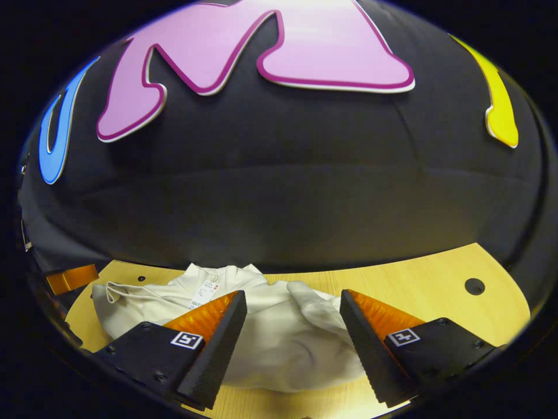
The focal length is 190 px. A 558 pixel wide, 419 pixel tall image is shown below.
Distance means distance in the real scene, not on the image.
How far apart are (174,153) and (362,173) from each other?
0.701 feet

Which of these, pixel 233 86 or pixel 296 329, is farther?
pixel 296 329

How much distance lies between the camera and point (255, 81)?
0.131m

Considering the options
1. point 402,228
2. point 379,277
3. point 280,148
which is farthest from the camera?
point 379,277

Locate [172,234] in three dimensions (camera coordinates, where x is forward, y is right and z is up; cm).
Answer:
(28.2, -18.4, -4.8)

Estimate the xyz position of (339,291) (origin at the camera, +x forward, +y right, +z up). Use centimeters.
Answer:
(28.6, 10.6, -16.4)

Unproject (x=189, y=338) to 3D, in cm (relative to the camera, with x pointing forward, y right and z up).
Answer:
(6.1, -4.5, -7.0)

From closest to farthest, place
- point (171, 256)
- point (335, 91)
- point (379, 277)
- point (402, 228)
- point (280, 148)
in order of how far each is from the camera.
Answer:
point (335, 91) < point (280, 148) < point (402, 228) < point (379, 277) < point (171, 256)

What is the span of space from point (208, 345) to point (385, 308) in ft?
0.360

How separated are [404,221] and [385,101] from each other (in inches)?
7.77

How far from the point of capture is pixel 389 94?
0.127m

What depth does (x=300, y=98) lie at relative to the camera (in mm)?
141

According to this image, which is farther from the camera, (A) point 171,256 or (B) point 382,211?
(A) point 171,256

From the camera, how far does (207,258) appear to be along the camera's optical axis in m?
0.329

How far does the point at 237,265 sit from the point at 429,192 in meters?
0.356

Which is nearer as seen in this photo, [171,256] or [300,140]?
[300,140]

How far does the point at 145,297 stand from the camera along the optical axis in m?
0.275

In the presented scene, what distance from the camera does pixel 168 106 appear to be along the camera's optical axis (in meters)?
0.139

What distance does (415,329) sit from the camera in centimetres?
5.5

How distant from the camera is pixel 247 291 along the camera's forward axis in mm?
294

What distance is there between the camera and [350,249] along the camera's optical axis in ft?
0.948

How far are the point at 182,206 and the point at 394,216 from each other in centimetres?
30.2

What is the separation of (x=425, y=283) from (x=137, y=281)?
65.2cm
